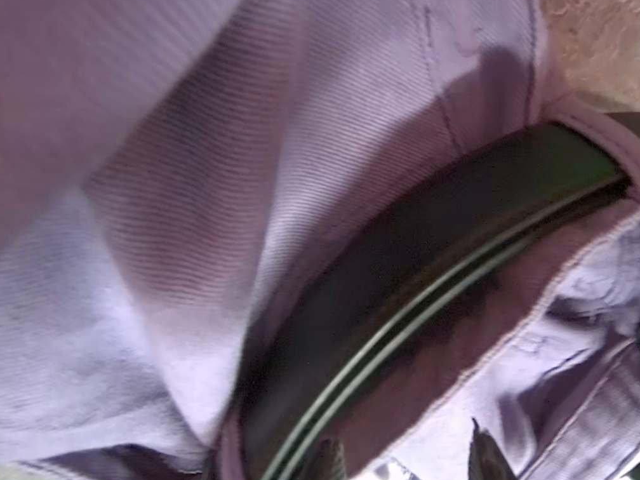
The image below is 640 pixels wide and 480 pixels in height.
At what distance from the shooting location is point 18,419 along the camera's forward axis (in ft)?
0.45

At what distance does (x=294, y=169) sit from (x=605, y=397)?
0.19 metres

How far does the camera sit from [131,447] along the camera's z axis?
171mm

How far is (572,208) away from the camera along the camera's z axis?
0.364ft

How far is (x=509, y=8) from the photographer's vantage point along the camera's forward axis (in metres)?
0.12

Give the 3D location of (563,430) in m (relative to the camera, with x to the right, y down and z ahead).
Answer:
(0.123, 0.090, 0.199)

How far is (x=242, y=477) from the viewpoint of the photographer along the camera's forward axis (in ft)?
0.47

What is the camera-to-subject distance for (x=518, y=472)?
208 mm

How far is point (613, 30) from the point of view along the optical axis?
0.477 feet

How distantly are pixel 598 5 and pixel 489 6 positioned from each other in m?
0.06

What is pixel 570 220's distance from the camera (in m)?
0.11

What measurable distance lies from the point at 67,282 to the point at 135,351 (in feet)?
0.09

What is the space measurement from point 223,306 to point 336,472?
0.05m

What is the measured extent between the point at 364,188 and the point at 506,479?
8.3 cm

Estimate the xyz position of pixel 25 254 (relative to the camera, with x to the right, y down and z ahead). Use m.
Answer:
(-0.067, 0.003, 0.116)

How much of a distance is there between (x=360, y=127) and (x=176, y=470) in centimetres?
13.5

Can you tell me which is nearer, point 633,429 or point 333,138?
point 333,138

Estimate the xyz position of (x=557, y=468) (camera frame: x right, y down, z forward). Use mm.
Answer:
(123, 112, 207)

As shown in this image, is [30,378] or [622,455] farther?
[622,455]

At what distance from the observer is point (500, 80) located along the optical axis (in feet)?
0.42
